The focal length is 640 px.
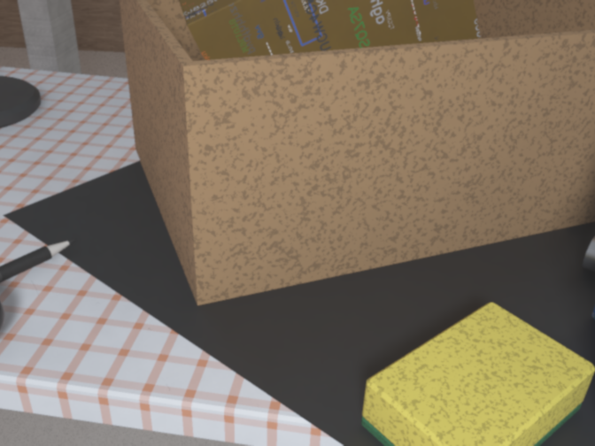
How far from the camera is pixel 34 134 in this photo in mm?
667

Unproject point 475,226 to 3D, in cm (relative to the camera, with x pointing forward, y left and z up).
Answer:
(50.6, -14.2, -0.2)

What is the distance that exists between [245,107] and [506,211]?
24.6 centimetres

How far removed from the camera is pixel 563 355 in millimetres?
364

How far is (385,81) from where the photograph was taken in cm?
40.6

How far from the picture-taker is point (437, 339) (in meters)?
0.37

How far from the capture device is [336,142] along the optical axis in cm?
41.7

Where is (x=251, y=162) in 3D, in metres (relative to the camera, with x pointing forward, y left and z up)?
(0.401, 0.029, 0.038)

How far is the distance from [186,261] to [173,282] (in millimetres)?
20

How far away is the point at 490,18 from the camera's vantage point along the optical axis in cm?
67.1

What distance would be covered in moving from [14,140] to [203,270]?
338 millimetres

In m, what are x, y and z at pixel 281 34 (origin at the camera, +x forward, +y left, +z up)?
(0.482, 0.012, 0.142)

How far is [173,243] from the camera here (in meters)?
0.51

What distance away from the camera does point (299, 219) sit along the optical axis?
438mm

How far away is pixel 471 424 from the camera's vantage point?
1.047ft
